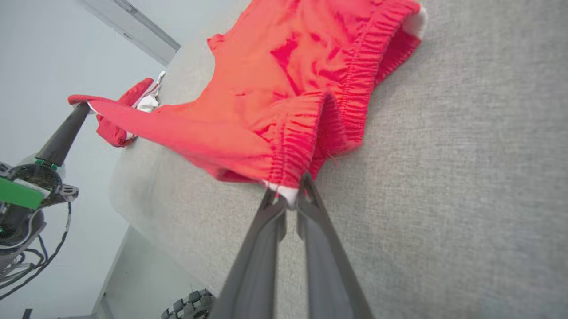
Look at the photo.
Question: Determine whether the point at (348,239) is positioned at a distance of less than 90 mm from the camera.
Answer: nope

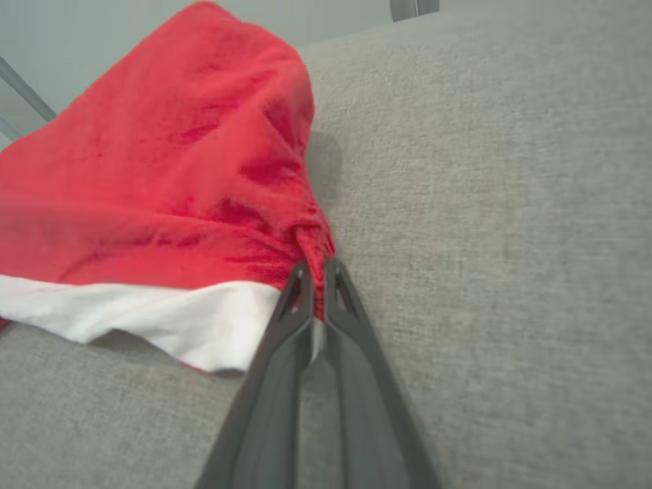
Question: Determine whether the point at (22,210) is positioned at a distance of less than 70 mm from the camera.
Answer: nope

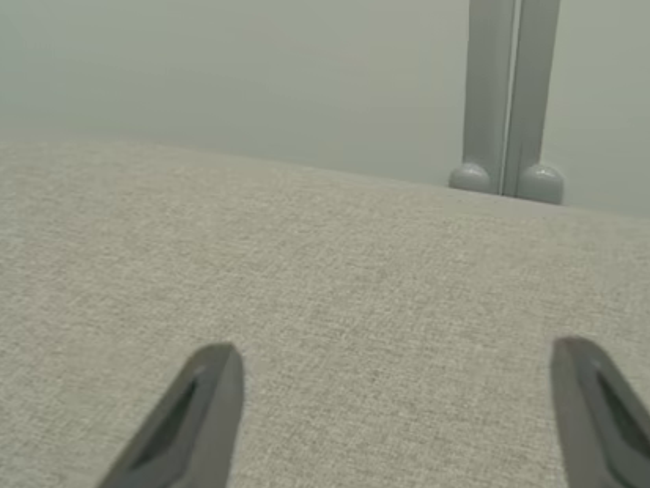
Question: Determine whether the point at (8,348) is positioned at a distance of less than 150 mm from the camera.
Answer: nope

